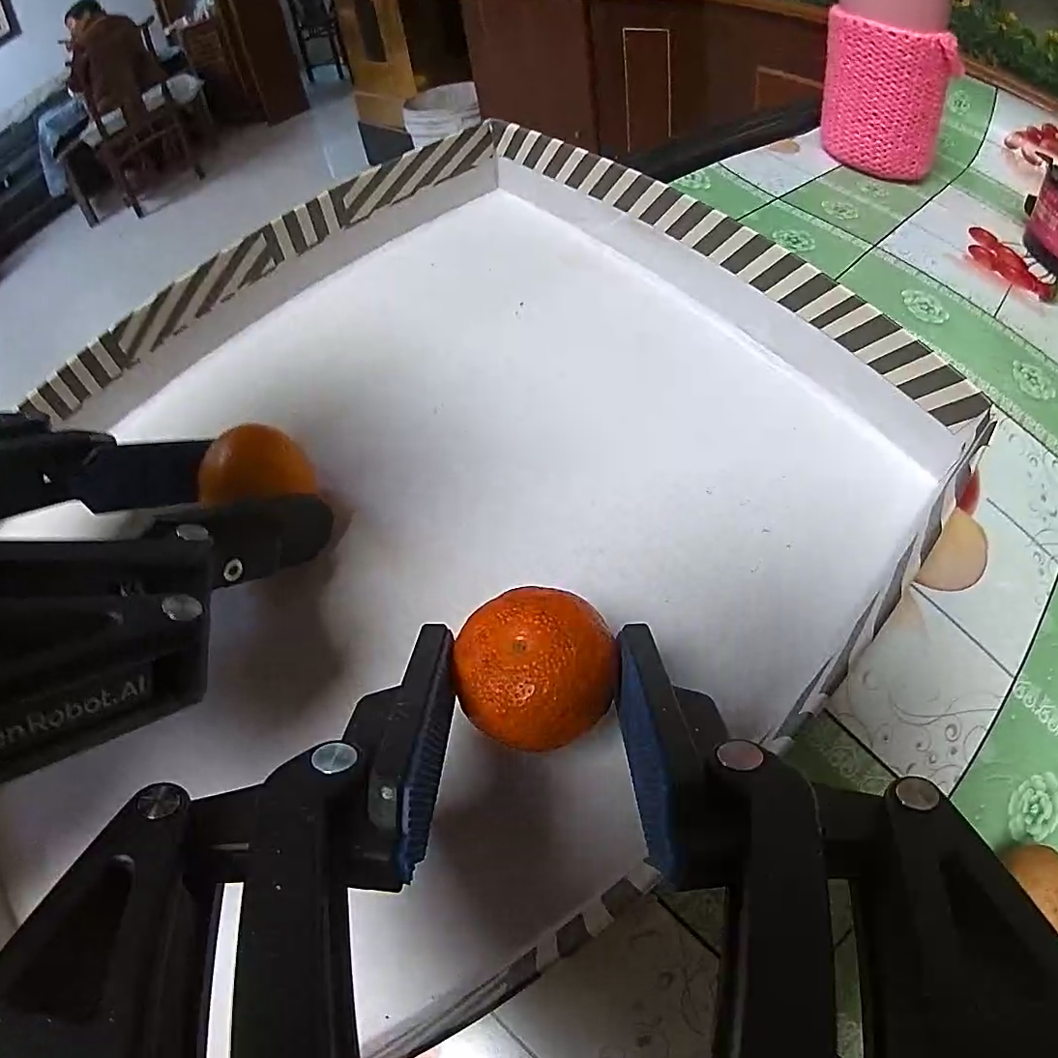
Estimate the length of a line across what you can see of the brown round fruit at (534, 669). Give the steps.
Actual size ≈ 3.3 cm
Endpoints: (534, 587), (534, 750)
Apparent size = 750 − 587 = 163 px
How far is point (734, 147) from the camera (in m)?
0.29
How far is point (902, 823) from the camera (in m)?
0.06
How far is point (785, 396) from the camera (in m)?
0.17
